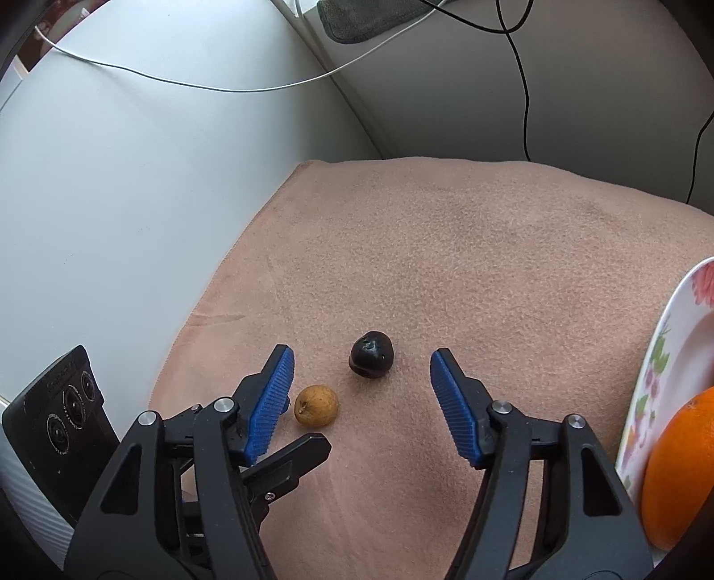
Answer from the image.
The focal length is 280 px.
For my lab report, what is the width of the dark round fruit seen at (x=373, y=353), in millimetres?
23 millimetres
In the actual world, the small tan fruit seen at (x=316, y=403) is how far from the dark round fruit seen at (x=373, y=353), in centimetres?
4.4 centimetres
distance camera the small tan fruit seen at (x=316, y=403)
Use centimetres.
14.2 centimetres
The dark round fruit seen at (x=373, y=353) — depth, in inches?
5.5 inches
